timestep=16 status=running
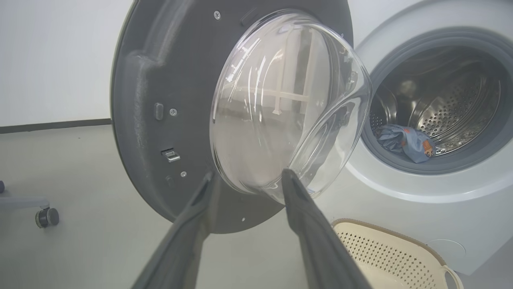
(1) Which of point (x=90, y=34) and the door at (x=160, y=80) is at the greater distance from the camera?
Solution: Point (x=90, y=34).
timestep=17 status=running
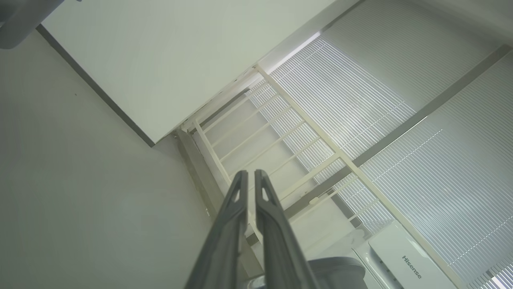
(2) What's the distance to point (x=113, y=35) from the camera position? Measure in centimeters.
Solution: 112.2 cm.
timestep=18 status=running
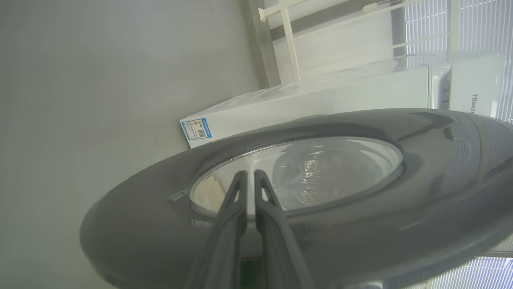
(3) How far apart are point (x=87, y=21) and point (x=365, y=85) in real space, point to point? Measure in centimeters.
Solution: 68.4 cm.
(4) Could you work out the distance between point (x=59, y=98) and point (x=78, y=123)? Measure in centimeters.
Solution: 6.2 cm.
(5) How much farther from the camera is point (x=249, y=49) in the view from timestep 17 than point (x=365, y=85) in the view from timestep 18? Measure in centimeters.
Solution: 88.8 cm.
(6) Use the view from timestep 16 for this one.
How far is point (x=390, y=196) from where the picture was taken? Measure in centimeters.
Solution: 51.9 cm.
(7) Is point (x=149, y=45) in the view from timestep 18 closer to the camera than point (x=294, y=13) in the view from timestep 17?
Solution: Yep.
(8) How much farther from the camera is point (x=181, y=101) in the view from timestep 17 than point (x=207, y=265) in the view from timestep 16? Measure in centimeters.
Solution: 80.4 cm.
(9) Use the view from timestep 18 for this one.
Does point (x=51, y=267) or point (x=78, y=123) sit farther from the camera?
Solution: Point (x=78, y=123).
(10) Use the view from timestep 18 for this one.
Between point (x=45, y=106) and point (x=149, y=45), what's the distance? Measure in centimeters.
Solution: 34.8 cm.
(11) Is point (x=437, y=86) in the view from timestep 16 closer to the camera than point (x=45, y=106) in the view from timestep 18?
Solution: Nope.
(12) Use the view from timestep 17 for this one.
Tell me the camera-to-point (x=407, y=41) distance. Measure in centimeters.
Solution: 142.1 cm.
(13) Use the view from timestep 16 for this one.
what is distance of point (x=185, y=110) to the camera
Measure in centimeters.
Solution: 19.6 cm.
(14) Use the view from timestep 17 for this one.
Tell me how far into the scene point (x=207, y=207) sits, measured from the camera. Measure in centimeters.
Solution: 142.2 cm.
